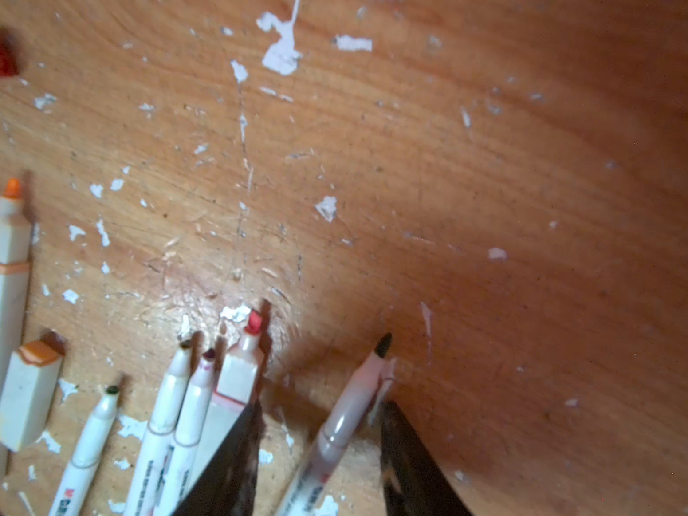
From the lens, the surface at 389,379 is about 9.8 cm away.
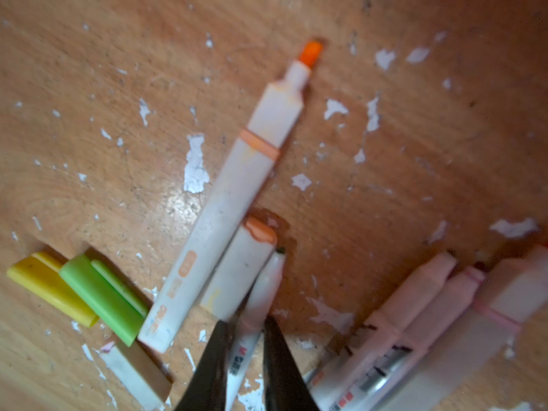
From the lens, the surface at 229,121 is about 7.4 cm away.
